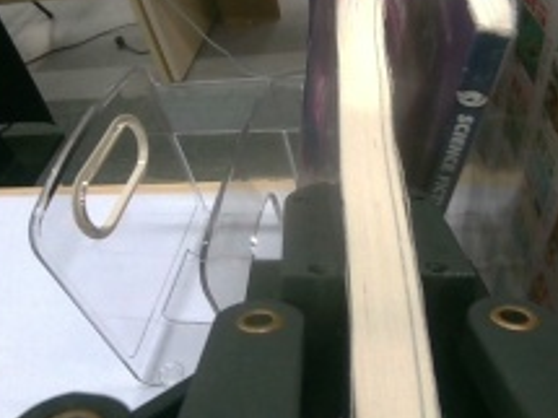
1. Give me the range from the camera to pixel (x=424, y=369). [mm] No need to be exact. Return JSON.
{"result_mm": 65}
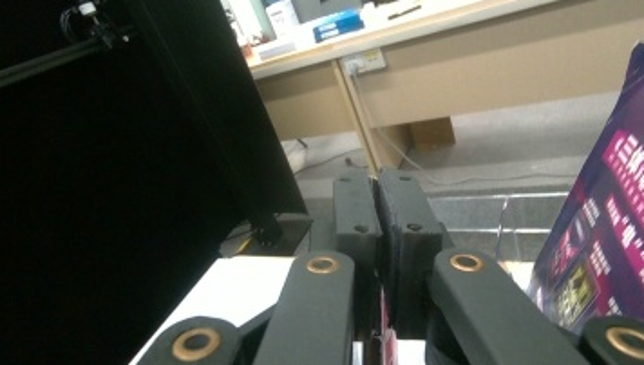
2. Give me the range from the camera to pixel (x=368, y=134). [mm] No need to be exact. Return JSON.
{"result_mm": 1757}
